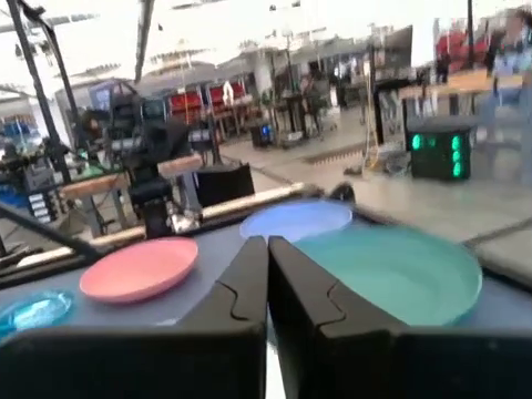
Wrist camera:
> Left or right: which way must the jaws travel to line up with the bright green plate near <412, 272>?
Right.
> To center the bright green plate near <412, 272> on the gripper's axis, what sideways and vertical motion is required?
227 millimeters right; 197 millimeters down.
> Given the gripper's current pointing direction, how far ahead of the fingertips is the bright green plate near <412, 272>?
307 millimeters.
